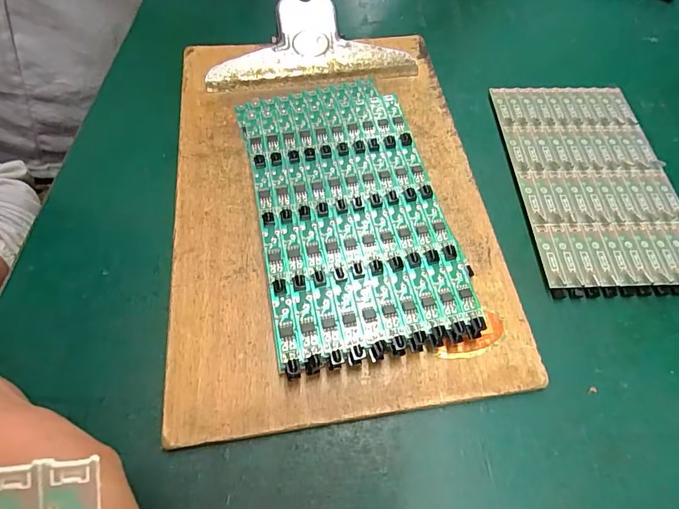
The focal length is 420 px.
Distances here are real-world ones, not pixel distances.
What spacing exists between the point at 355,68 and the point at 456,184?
9.4 centimetres

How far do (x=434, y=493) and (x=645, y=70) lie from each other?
0.28 metres

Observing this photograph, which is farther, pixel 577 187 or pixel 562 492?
pixel 577 187

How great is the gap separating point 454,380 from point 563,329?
0.06m

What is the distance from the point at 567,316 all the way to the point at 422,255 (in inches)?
2.78

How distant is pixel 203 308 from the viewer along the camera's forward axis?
0.582ft

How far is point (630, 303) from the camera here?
0.19m

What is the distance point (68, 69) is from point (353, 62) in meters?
0.28

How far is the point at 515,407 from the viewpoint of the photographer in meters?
0.17

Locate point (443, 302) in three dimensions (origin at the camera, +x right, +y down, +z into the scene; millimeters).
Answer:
(42, 19, 168)

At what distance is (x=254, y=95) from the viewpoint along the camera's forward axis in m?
0.23

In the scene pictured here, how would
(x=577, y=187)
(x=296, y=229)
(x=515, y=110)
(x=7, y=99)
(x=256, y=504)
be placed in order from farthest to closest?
(x=7, y=99), (x=515, y=110), (x=577, y=187), (x=296, y=229), (x=256, y=504)

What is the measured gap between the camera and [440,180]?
8.32 inches

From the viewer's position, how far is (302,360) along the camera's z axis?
0.16 meters

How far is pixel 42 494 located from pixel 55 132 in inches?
17.41

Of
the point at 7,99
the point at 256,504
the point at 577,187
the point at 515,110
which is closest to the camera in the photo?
the point at 256,504

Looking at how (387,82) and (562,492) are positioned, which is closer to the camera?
(562,492)

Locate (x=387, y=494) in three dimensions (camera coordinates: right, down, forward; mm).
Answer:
(17, 83, 152)

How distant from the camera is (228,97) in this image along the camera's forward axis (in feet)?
0.76

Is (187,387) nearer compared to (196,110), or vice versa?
(187,387)

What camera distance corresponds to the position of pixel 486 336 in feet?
0.57

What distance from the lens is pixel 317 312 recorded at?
0.543ft

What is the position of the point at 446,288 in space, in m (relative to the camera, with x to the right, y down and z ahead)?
(0.044, 0.013, 0.170)
